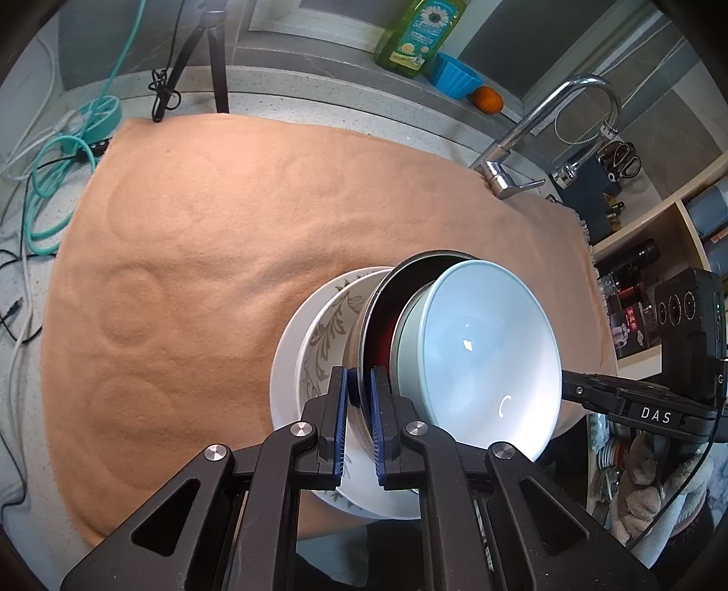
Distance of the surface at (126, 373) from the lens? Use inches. Around 6 inches.
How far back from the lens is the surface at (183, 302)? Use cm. Around 18 centimeters.
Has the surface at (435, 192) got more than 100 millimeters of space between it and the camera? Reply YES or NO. YES.
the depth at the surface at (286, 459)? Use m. Around 0.06 meters.
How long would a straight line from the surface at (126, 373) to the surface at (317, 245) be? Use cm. Around 19 centimeters.
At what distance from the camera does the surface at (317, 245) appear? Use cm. Around 24 centimeters.
